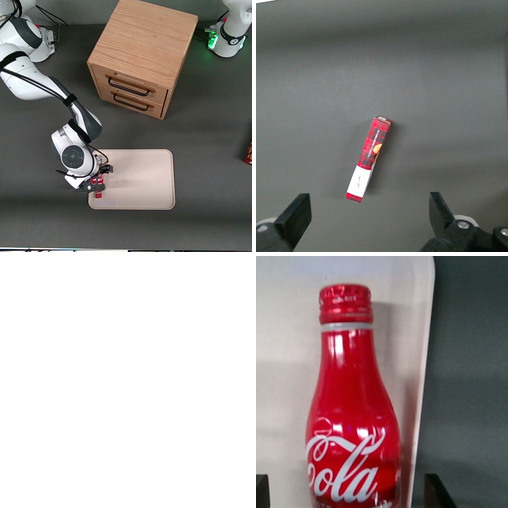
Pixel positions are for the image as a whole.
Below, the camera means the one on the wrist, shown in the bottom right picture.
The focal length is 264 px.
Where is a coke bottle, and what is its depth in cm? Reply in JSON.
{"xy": [352, 429], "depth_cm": 13.5}
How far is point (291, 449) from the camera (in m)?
0.19
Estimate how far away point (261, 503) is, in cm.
13.0
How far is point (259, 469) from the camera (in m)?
0.19
